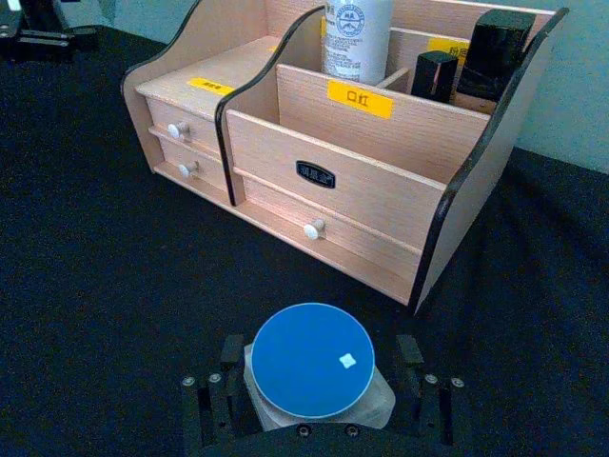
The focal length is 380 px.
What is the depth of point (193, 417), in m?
0.119
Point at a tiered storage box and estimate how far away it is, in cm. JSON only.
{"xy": [362, 182], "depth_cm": 21.9}
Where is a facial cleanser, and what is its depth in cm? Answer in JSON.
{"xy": [357, 32], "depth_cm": 23.9}
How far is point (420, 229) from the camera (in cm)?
21.1
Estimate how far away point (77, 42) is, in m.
0.328
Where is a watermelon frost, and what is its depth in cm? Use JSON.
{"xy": [313, 360], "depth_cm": 15.9}
